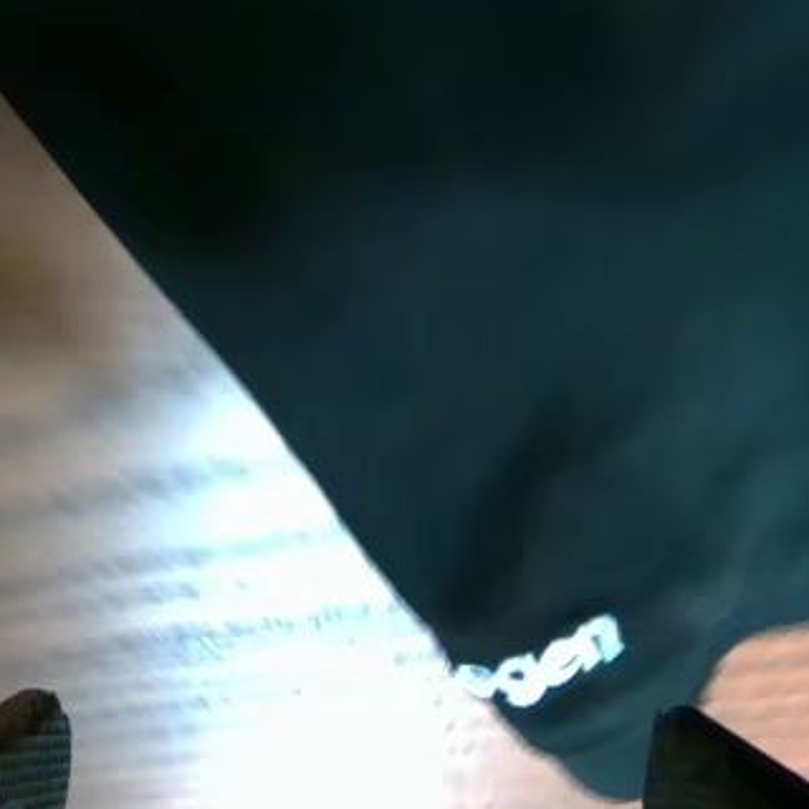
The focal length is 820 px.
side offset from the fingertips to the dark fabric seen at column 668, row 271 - 1.9 inches to the right.
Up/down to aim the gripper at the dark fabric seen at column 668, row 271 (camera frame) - Up.
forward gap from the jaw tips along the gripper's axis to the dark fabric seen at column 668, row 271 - 2.2 inches.
